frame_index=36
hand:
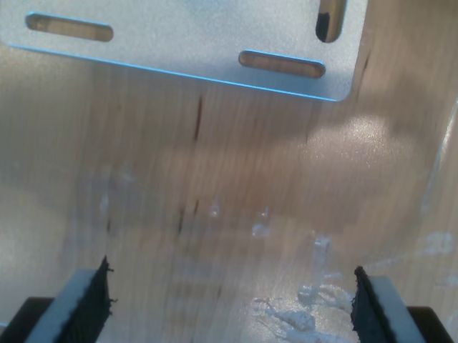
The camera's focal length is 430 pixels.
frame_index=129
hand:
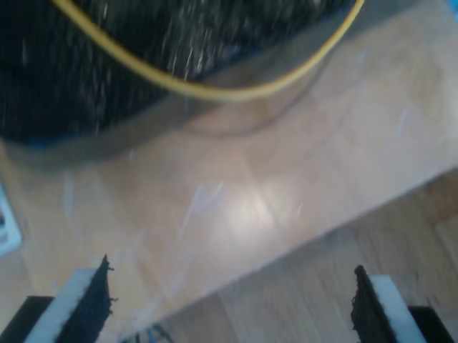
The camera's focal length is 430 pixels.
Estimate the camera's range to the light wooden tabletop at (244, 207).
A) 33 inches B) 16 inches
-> B
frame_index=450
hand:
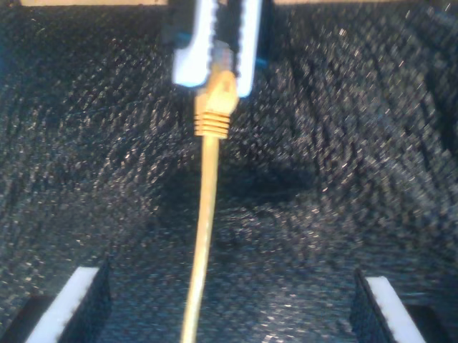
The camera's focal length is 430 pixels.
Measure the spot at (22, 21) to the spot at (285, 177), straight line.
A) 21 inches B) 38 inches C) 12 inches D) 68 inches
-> C
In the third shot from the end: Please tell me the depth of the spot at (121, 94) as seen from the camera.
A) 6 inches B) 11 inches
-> A
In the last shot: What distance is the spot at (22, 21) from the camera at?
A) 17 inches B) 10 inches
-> A
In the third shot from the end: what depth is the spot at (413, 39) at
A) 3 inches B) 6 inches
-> B
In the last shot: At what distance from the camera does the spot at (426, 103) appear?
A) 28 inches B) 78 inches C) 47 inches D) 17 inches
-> D
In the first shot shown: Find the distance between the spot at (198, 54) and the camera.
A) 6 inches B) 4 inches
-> A
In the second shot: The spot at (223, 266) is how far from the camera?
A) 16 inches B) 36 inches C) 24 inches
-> A
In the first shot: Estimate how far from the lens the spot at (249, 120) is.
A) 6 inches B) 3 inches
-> A
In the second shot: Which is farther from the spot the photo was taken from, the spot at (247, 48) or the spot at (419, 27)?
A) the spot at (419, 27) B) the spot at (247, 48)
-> A
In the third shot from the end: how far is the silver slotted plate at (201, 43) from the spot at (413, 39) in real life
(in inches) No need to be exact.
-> 3 inches.
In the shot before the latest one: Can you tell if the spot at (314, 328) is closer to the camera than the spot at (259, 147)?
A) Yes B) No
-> B
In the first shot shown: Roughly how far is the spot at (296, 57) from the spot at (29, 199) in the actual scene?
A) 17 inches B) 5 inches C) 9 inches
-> B
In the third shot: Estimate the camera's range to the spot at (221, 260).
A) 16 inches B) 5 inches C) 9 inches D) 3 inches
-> A
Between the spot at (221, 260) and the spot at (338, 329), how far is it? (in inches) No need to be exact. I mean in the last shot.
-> 5 inches.
